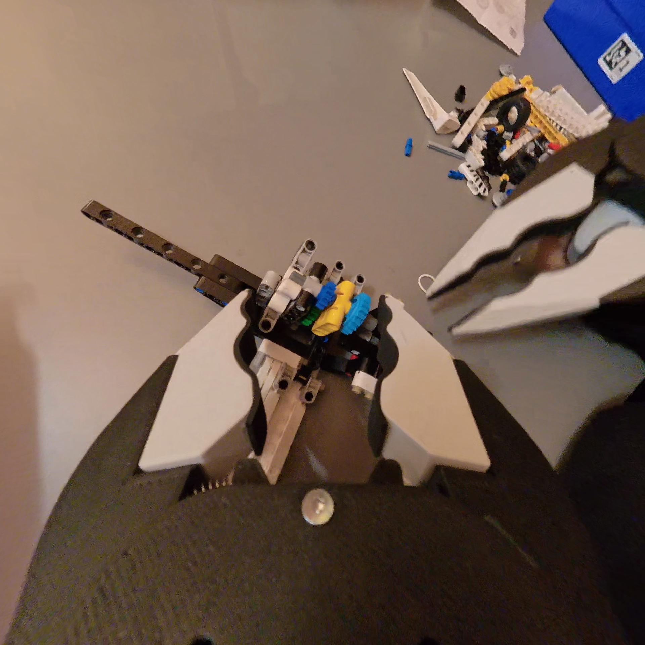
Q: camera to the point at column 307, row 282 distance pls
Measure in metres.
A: around 0.12 metres
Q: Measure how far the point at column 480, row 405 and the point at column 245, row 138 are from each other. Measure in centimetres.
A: around 24 centimetres
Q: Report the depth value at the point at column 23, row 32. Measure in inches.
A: around 8 inches
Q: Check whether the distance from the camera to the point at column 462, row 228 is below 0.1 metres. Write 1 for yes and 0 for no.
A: 0
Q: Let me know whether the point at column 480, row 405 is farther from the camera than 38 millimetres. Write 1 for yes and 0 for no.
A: 1
